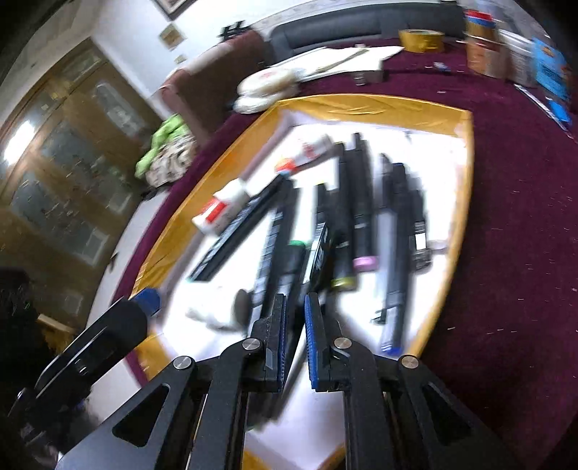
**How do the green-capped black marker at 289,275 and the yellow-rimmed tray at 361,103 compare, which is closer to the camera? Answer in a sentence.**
It looks like the green-capped black marker is nearer.

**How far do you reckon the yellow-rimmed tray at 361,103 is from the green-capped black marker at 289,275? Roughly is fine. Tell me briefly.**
About 183 millimeters.

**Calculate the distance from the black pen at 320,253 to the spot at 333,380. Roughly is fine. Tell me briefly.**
Straight line: 81 millimeters.

